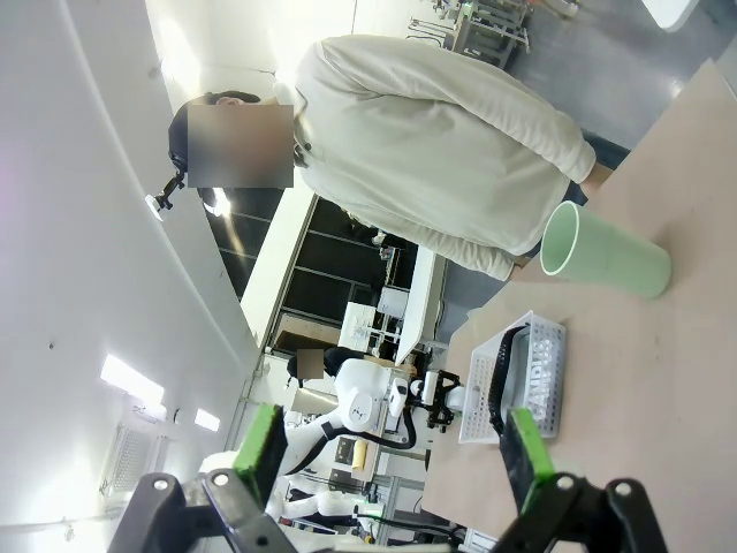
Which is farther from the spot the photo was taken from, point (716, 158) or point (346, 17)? Probably point (346, 17).
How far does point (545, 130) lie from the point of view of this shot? Looks like 65 centimeters.
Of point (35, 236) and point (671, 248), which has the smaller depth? point (671, 248)
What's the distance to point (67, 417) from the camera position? It's about 176 centimeters away.
